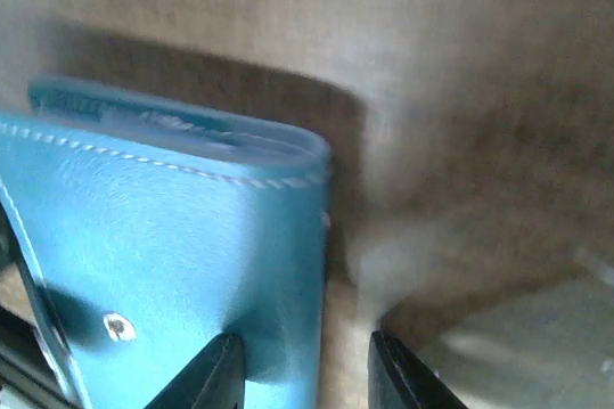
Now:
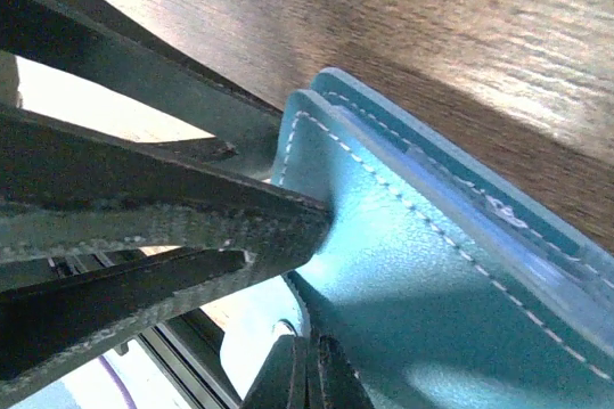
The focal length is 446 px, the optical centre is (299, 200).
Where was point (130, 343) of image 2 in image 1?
[1, 395]
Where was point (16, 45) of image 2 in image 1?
moved
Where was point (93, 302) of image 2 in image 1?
out of view
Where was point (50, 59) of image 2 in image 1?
moved
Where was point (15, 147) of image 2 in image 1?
out of view
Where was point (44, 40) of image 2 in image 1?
moved
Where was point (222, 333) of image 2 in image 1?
hidden
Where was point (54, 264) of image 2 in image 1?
out of view
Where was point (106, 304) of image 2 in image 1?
out of view
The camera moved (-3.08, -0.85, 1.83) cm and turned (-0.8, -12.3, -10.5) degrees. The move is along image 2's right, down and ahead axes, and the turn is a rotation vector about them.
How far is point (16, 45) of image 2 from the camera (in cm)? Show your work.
Same point in image 1: it moved, so can't triangulate
Estimated depth: about 7.4 cm
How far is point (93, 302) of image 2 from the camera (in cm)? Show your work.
Same point in image 1: out of view, so can't triangulate
Estimated depth: about 8.0 cm
